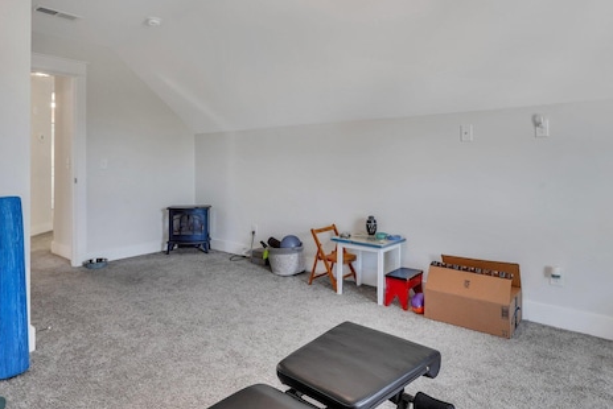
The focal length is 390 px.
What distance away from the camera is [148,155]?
5.21 meters

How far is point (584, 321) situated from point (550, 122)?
1.43 m

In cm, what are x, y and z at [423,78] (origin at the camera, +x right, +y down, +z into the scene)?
(95, -103, 305)

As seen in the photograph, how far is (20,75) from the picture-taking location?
8.12 feet

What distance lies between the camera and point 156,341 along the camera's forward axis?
2773mm

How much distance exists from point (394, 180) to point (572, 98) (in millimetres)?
1566

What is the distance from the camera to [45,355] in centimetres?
260

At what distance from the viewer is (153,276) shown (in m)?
4.27

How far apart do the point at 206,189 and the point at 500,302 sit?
408 centimetres

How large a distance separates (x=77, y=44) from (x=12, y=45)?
2274 millimetres

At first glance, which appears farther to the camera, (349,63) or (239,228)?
(239,228)

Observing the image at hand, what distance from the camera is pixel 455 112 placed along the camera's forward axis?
10.5 ft

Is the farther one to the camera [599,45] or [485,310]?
[485,310]

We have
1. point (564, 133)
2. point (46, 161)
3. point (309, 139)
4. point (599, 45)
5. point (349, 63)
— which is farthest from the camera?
point (46, 161)

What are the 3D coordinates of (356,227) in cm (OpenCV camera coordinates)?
(51, 22, 400)

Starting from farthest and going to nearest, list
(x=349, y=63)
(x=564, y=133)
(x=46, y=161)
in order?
1. (x=46, y=161)
2. (x=349, y=63)
3. (x=564, y=133)

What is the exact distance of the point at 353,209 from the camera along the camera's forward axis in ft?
13.2

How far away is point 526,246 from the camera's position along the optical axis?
295 centimetres

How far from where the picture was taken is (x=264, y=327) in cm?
295

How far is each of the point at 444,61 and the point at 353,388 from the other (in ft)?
8.04

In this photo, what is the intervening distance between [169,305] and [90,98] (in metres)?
2.74

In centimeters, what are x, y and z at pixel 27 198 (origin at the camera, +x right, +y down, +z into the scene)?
(-174, -5, 258)
